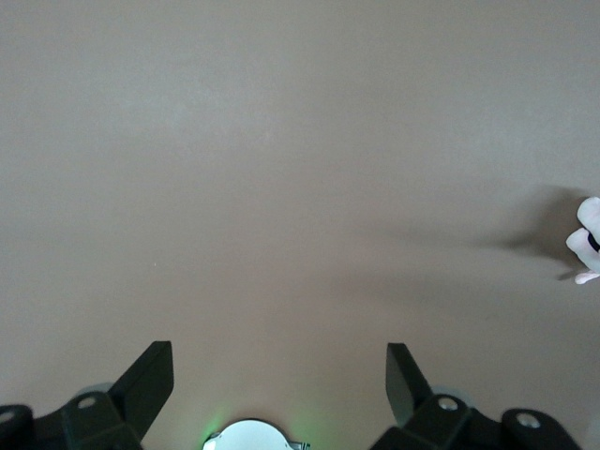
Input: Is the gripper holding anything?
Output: No, nothing can be seen held between the gripper fingers.
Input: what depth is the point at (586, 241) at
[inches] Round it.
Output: approximately 22 in
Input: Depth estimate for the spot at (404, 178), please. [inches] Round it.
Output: approximately 22 in
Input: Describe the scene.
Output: A mostly bare, plain surface fills the view, with two dark gripper fingers at the bottom corners. A rounded white object with a faint green glow beside it sits at the bottom edge between them. Part of a soft-looking white object with a dark spot or band shows at the right edge, casting a shadow.
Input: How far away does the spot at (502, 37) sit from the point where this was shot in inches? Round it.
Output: approximately 21 in
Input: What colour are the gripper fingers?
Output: The gripper fingers are black.
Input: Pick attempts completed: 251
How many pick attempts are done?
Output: 251 pick attempts
